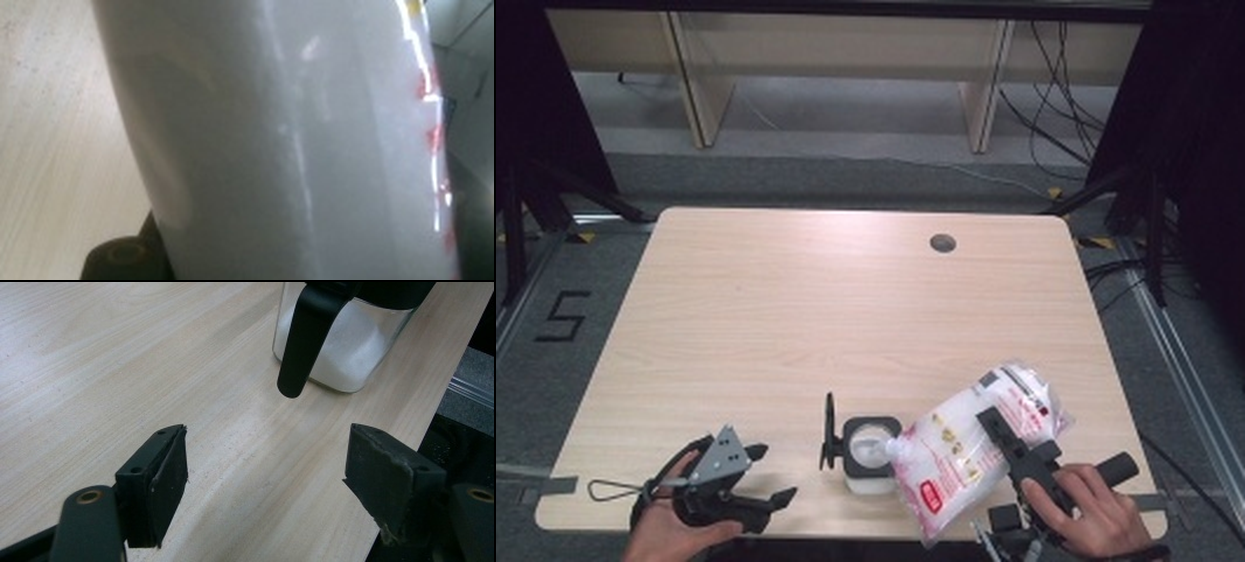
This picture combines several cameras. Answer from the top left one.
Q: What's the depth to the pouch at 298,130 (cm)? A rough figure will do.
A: approximately 6 centimeters
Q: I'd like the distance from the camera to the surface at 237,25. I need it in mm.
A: approximately 56 millimeters
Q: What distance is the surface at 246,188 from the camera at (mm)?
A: approximately 61 millimeters
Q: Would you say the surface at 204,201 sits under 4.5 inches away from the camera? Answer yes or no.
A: yes
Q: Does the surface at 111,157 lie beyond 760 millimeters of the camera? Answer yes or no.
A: no
